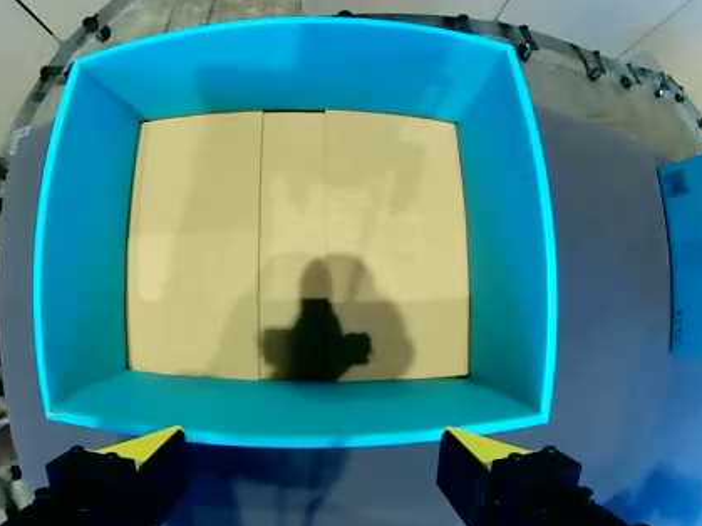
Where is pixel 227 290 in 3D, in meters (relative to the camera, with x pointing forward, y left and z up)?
(0.327, 0.119, -0.026)

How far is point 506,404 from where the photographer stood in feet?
0.785

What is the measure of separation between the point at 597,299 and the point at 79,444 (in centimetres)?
67.6

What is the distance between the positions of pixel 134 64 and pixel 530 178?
13.20 inches

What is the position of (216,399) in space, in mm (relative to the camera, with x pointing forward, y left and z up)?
(253, 106, -108)

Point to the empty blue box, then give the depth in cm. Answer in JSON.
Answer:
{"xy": [294, 226], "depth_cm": 34.0}

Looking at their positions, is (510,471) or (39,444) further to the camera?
(39,444)

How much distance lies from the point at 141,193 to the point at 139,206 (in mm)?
15

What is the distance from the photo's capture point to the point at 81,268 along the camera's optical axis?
236mm

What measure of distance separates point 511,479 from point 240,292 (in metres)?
0.304

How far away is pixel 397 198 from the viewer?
353 mm

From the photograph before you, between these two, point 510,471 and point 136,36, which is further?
point 136,36

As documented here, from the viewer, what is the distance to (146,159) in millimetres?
329

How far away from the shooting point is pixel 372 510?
32.2cm

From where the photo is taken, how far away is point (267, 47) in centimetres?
24.8

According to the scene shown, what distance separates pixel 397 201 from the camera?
1.159 feet

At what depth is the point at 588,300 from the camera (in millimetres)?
376

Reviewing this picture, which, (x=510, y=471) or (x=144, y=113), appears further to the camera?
(x=144, y=113)
